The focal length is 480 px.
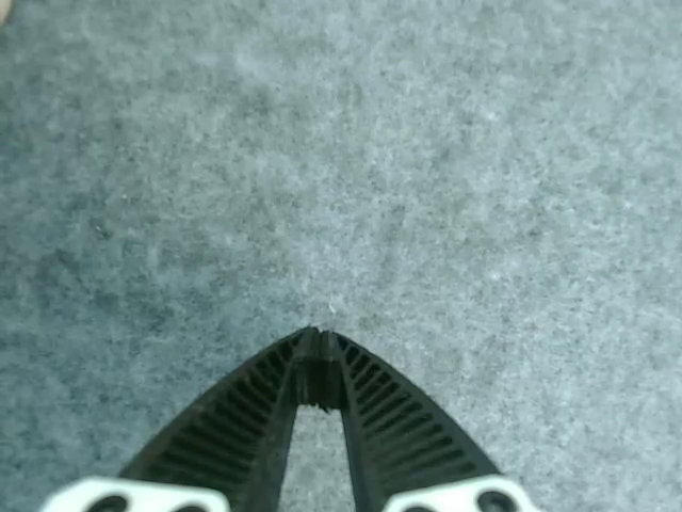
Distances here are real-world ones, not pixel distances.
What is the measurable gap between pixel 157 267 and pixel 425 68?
0.320ft

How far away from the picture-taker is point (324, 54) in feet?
0.47

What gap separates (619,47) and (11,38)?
18.2 centimetres

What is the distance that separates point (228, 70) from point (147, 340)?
0.08 meters

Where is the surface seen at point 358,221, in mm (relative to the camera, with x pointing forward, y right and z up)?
(140, 2, 10)

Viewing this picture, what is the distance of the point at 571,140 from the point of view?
0.493ft

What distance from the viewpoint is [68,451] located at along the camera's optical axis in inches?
4.95

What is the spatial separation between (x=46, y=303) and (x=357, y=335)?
0.08m

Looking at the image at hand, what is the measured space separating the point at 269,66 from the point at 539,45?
0.09m

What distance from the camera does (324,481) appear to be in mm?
132

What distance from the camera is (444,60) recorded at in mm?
147

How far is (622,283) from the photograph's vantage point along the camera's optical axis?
14.9 cm

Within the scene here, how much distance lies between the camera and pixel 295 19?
0.468 feet

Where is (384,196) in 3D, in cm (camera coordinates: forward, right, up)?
(14.1, 0.9, 1.8)

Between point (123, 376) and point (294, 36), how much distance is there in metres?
0.11

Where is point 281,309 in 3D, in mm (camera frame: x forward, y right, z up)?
(135, -20, -15)

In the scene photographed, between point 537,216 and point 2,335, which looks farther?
point 537,216

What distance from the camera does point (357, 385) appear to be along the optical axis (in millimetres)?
105

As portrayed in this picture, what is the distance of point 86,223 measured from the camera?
0.13 m
